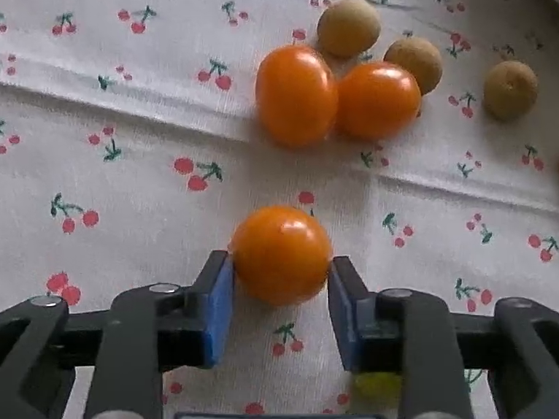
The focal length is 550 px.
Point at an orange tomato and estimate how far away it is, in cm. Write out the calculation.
Position in the image: (281, 253)
Opposite edges: (270, 206), (293, 304)
Span in the image = √((293 − 270)² + (304 − 206)²) = 101 px
Physical span ≈ 3.1 cm
Distance = focal length × physical span ÷ span in the image = 550 × 3.1 ÷ 101 = 16.9 cm
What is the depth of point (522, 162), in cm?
24.1
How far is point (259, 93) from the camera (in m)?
0.200
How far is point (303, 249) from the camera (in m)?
0.159
